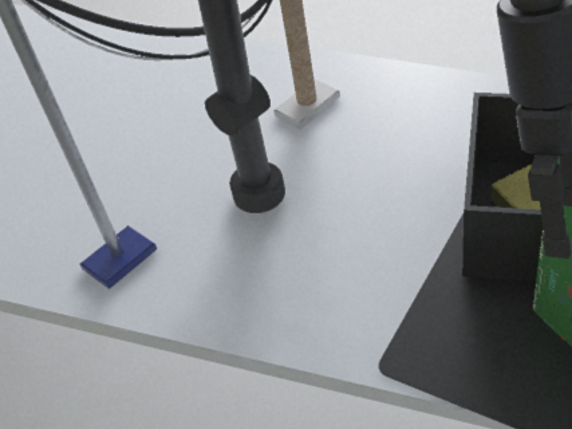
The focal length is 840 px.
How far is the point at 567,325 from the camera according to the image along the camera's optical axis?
0.891 metres

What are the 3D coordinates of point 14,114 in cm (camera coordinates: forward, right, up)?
(131.9, -40.2, 15.0)

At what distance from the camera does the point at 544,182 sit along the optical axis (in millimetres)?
628

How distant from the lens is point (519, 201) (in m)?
1.006

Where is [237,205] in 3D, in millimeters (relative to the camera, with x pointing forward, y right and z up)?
(1118, -62, 12)

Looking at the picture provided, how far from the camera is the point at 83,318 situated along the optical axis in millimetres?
1041

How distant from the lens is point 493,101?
40.52 inches

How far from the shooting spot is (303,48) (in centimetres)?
114.9

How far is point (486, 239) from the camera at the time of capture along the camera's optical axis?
93.6cm

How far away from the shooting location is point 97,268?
1070 millimetres

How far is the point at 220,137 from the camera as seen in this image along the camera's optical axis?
122.4 cm
